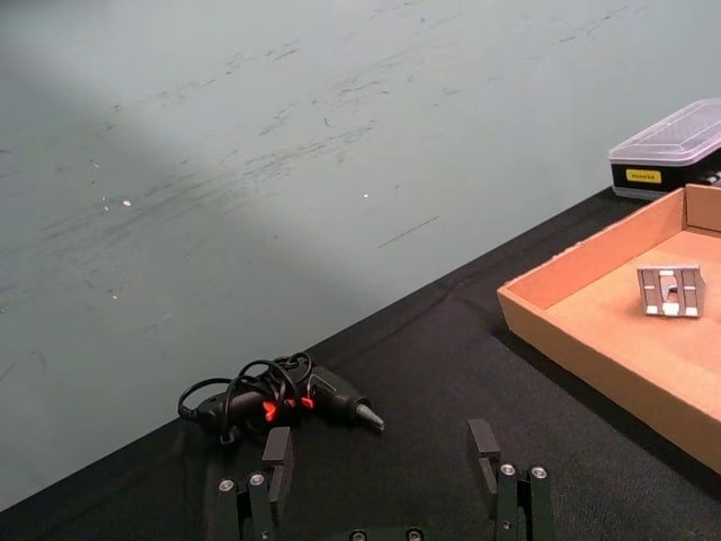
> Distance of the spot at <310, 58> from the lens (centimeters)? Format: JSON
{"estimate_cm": 62.1}
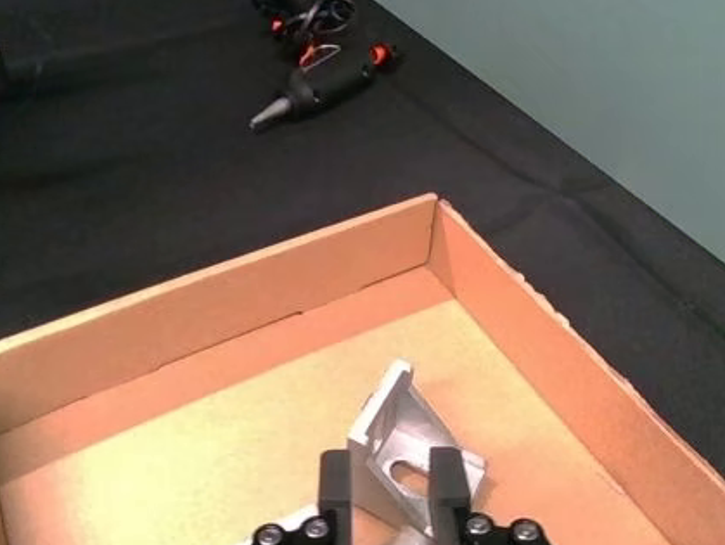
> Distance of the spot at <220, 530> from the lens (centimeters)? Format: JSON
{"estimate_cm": 23.0}
